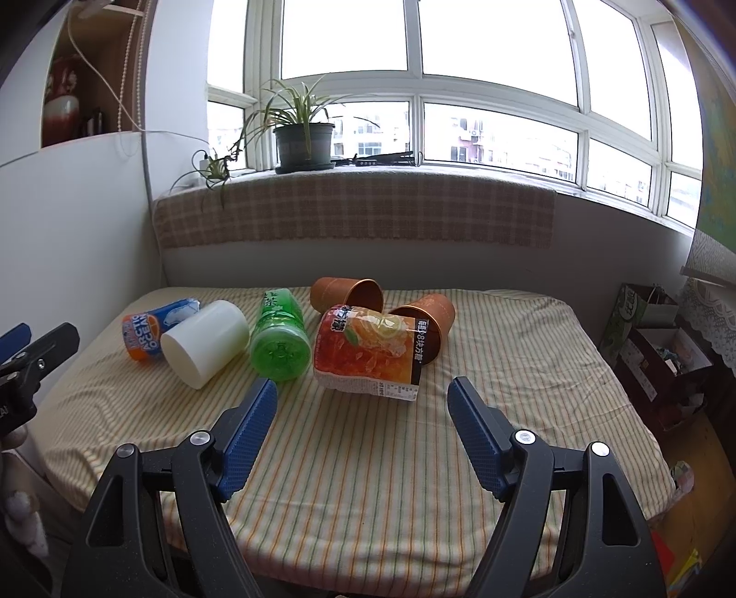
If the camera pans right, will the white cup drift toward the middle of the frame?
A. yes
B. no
B

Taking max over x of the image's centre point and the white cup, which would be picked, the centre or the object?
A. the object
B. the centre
B

